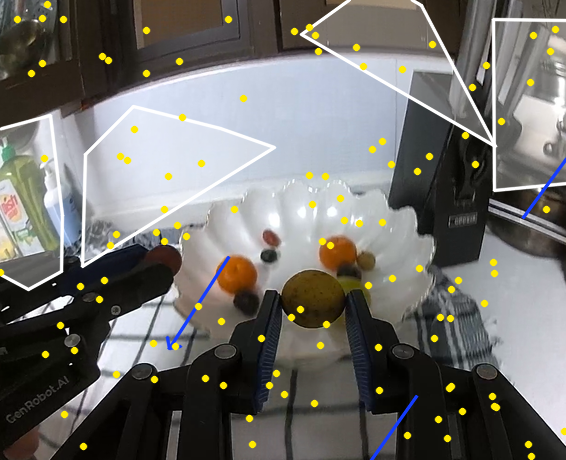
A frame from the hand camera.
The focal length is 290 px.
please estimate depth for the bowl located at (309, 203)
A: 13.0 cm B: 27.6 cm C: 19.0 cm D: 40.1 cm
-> D
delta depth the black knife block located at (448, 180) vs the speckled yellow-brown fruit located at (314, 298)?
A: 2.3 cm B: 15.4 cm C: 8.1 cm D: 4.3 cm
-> B
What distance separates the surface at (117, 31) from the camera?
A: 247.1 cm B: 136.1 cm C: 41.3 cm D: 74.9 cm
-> C
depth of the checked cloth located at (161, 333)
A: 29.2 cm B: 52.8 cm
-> A
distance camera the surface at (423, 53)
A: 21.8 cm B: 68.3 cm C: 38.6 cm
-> C
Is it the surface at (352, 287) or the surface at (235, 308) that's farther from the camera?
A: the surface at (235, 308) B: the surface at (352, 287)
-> A
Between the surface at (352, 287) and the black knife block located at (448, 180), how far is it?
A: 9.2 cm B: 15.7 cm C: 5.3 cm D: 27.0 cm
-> B
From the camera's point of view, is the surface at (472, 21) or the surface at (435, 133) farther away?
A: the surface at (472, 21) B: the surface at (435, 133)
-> B
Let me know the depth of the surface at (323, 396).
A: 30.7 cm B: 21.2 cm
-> B
